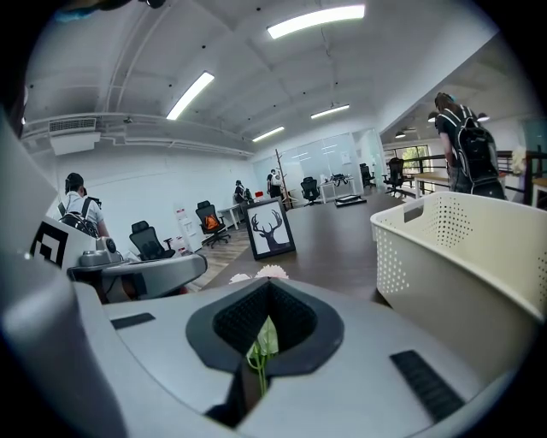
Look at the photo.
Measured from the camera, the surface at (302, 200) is 4.766 m away.
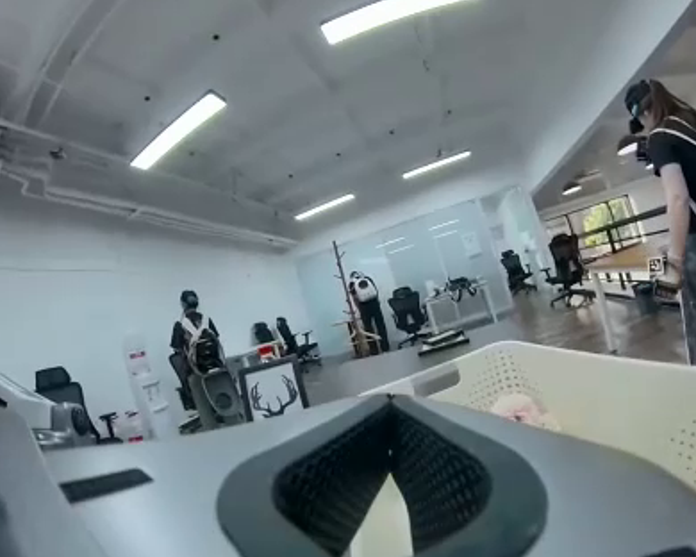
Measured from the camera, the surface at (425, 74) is 2.859 m away.
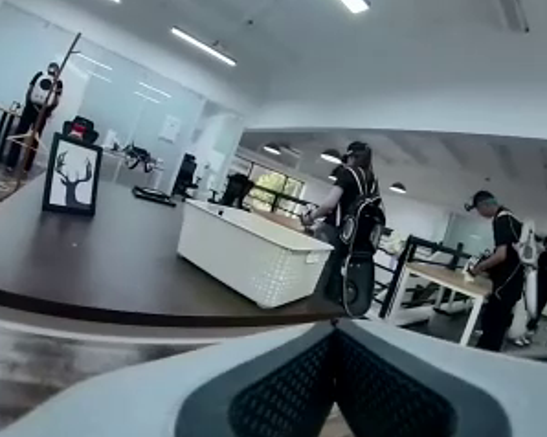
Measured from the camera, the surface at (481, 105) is 2.112 m away.
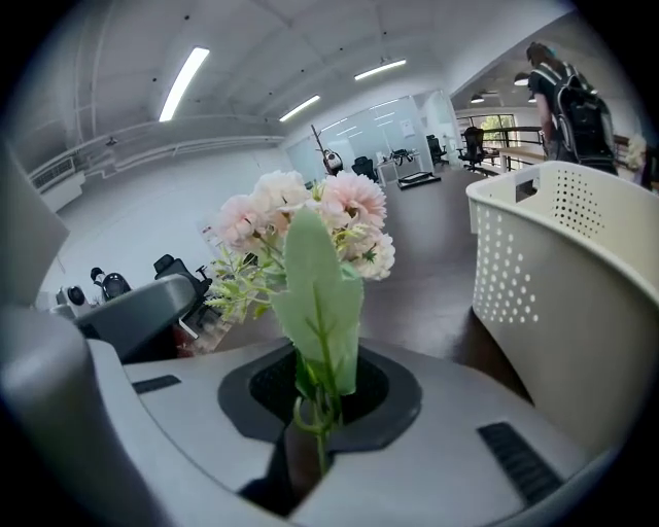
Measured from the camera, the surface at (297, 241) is 0.063 m away.
